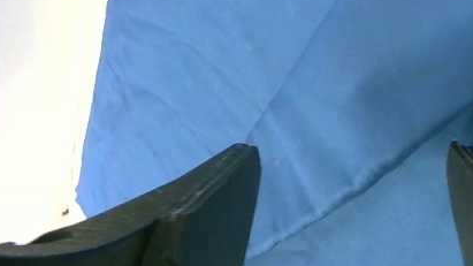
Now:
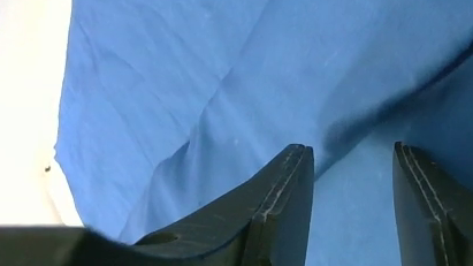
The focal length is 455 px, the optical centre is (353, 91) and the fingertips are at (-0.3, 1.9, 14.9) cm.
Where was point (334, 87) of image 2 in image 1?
[389, 106]
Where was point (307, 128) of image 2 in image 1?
[358, 143]
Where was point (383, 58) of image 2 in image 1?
[440, 73]
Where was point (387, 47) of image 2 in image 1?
[444, 64]
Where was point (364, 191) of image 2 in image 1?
[419, 204]
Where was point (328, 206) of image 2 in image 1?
[382, 221]
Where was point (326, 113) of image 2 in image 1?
[379, 128]
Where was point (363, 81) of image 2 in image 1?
[418, 95]
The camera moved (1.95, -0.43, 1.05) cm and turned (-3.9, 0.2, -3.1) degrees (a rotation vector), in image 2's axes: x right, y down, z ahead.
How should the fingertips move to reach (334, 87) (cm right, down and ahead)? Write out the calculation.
Match in image 1: (389, 106)
Lens distortion: small
Without the rotation = (389, 106) rotated by (3.9, -0.2, 3.1) degrees = (387, 77)
Parallax in x = 387 - 334 = 53 px
Pixels from centre = 387 - 353 = 34 px
Depth = (focal length * move right - pixels from centre * move ahead) / parallax = (455 * 1.95 - 34 * 1.05) / 53 = (887.25 - 35.7) / 53 = 851.55 / 53 = 16.1 cm
Right of the camera = (x - centre x) * depth / focal length = (334 - 353) * 16.1 / 455 = -0.7 cm
Down from the camera = (y - centre y) * depth / focal length = (87 - 91) * 16.1 / 455 = -0.1 cm
Offset = (right, down, depth) - fingertips = (-0.7, -0.1, 16.1) - (-0.3, 1.9, 14.9) = (-0.4, -2.0, 1.2) cm
Would the fingertips close on that exact spot? no
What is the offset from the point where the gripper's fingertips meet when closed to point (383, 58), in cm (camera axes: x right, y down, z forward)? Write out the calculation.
Match in image 1: (440, 73)
Lens distortion: small
Without the rotation = (440, 73) rotated by (3.9, -0.2, 3.1) degrees = (440, 47)
Parallax in x = 440 - 383 = 57 px
Pixels from centre = 440 - 353 = 87 px
Depth = (focal length * move right - pixels from centre * move ahead) / parallax = (455 * 1.95 - 87 * 1.05) / 57 = (887.25 - 91.35) / 57 = 795.9 / 57 = 14.0 cm
Right of the camera = (x - centre x) * depth / focal length = (383 - 353) * 14.0 / 455 = 0.9 cm
Down from the camera = (y - centre y) * depth / focal length = (58 - 91) * 14.0 / 455 = -1.0 cm
Offset = (right, down, depth) - fingertips = (0.9, -1.0, 14.0) - (-0.3, 1.9, 14.9) = (1.2, -2.9, -0.9) cm
Would the fingertips close on that exact spot? no
